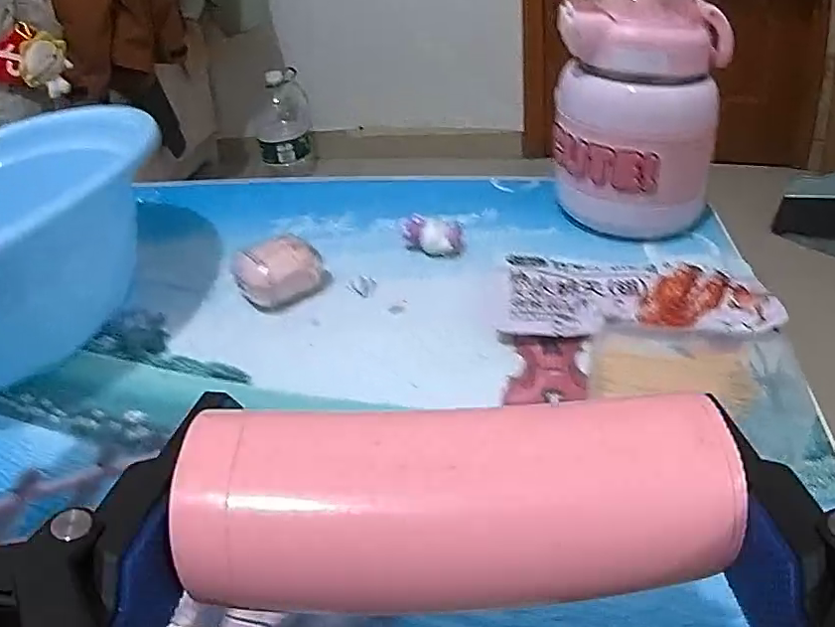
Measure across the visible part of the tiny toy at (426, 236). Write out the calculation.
Actual size ~ 3.7 cm
Endpoints: (402, 234), (463, 239)
Apparent size = sqrt((463 - 402)**2 + (239 - 234)**2) = 61 px
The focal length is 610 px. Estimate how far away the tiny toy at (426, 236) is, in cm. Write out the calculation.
Distance from the camera = focal length * actual size / apparent size = 610 * 3.7 / 61 = 37.0 cm
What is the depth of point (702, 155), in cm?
34.6
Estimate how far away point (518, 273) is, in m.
0.32
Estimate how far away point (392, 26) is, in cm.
165.3
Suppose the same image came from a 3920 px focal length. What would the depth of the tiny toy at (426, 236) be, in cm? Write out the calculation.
Distance from the camera = focal length * actual size / apparent size = 3920 * 3.7 / 61 = 237.8 cm
